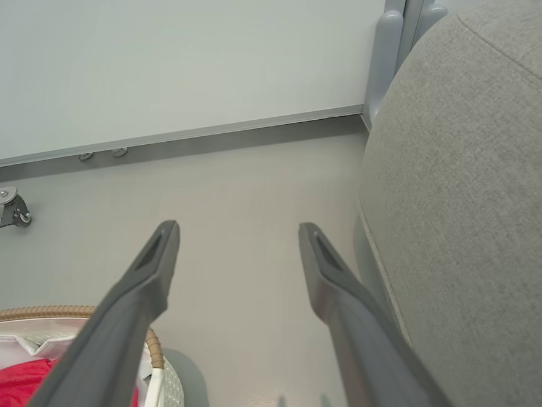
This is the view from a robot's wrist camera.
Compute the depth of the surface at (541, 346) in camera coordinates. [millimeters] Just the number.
148
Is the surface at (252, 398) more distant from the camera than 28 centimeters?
yes
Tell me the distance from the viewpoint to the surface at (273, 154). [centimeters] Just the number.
64.4
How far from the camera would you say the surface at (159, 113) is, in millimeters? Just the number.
560
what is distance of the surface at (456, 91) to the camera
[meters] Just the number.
0.216
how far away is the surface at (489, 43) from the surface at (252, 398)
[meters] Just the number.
0.405
